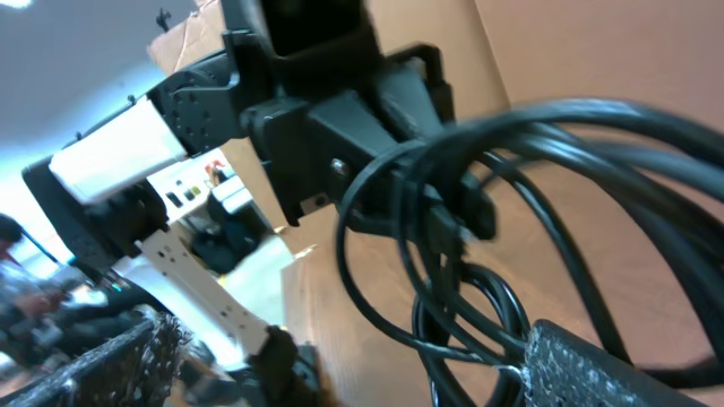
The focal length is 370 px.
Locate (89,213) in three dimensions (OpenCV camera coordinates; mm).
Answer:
(-278, 12, 377)

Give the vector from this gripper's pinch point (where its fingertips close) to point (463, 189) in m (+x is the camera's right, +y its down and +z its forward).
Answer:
(0.032, -0.039, 0.019)

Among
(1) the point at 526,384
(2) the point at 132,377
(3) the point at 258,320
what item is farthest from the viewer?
(3) the point at 258,320

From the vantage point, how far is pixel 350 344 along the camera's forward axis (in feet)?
2.14

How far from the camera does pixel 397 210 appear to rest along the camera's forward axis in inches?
4.93

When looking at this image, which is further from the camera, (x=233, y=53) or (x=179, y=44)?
(x=179, y=44)

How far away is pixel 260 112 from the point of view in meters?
0.16

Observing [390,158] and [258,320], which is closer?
[390,158]

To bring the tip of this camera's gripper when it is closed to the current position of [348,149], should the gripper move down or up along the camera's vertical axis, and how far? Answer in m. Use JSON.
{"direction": "up", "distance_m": 0.055}

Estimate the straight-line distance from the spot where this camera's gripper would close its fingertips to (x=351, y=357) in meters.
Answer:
0.57

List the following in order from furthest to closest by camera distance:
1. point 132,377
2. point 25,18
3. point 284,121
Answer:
point 25,18, point 284,121, point 132,377

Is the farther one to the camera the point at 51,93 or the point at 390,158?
the point at 51,93

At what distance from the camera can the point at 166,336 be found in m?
0.08

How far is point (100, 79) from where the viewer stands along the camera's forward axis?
3409 millimetres

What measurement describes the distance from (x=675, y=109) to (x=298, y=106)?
2.383ft

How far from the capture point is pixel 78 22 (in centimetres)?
323.9

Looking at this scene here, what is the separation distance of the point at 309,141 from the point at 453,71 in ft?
3.22

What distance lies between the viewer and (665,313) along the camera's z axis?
42.3cm

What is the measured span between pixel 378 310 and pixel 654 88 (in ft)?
2.04

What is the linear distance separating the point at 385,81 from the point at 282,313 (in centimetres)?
78.8

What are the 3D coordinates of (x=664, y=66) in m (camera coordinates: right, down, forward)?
(0.495, -0.220, 0.591)

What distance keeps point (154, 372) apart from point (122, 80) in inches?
164.72

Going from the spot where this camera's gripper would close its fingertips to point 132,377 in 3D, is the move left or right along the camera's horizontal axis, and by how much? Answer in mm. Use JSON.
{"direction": "left", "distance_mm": 45}

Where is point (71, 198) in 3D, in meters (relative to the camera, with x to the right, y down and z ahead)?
(-0.291, -0.003, 0.369)

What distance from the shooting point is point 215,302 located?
1.489ft

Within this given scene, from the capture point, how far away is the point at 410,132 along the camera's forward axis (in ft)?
0.45

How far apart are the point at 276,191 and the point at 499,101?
1.06 metres
